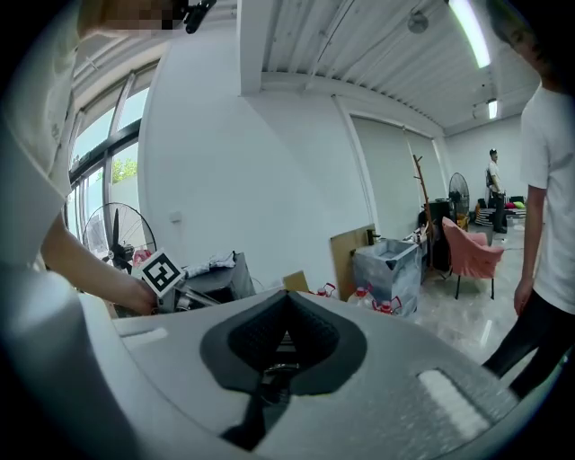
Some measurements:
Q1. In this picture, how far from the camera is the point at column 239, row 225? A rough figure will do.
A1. Approximately 109 cm

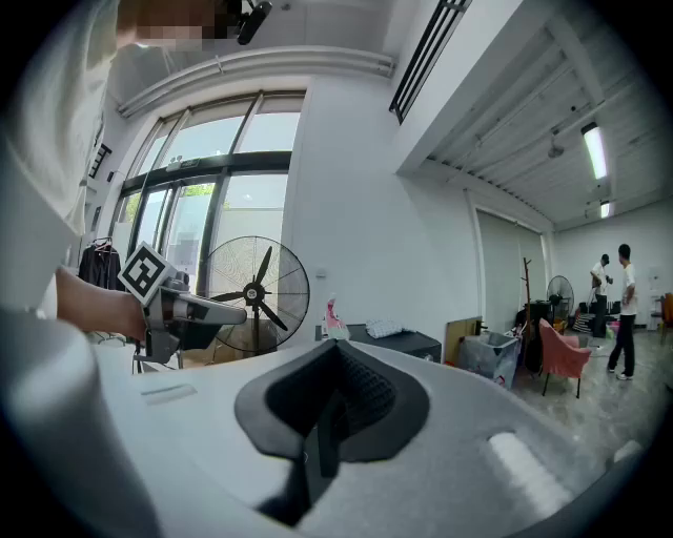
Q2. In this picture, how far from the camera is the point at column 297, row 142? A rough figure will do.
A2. Approximately 145 cm

